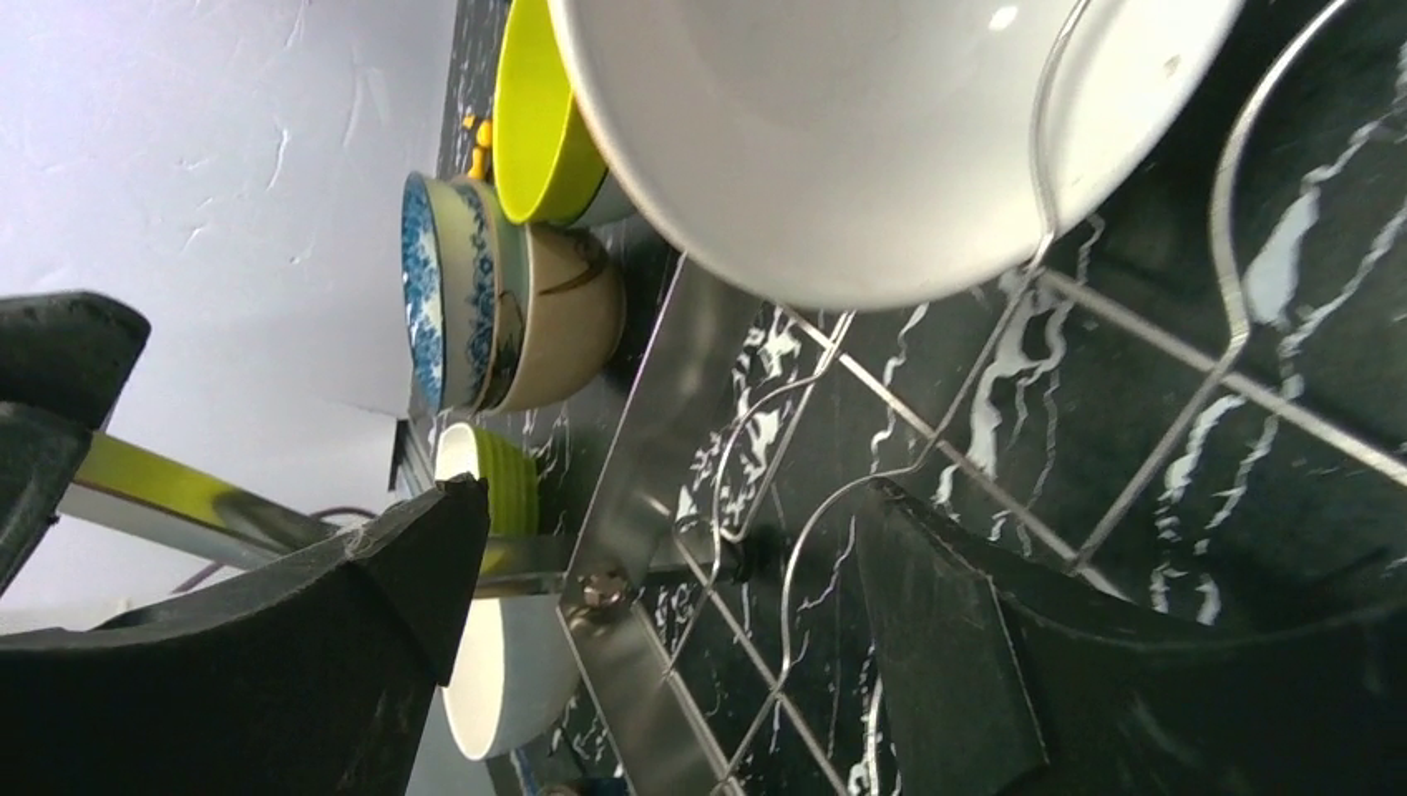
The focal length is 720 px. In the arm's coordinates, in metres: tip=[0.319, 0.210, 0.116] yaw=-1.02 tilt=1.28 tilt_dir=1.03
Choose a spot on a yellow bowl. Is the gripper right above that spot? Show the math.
Yellow bowl: pixel (545, 199)
Going straight down, the gripper lands at: (973, 491)
Gap right in the image ≈ -0.127 m
Gap up in the image ≈ 0.117 m
Image right, in the arm's axes = (cos(yaw), sin(yaw)) = (cos(-1.02), sin(-1.02)) = (0.523, -0.852)
Image up, in the arm's axes = (-sin(yaw), cos(yaw)) = (0.852, 0.523)
Move = gap right × image right + gap up × image up = -0.127 × (0.523, -0.852) + 0.117 × (0.852, 0.523) = (0.033, 0.169) m
Target = tip + move = (0.319, 0.210) + (0.033, 0.169) = (0.352, 0.379) m
Length of the move = √(0.033² + 0.169²) = 0.172 m
Lined up (within 0.02 m)? 0.172 ≥ 0.02, so no
